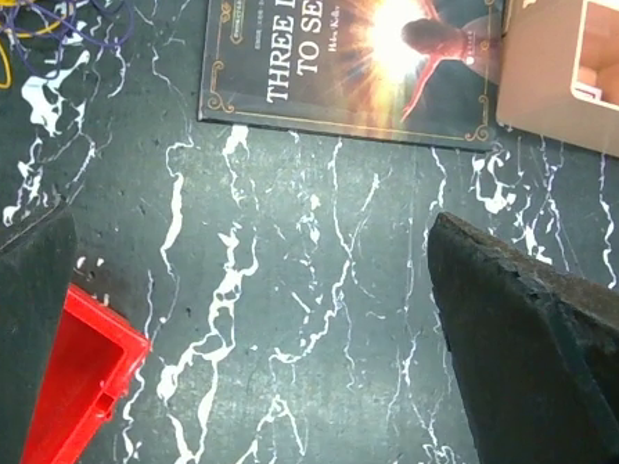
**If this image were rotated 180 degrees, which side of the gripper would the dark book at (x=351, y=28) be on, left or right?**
left

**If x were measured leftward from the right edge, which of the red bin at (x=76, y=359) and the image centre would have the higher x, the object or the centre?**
the object

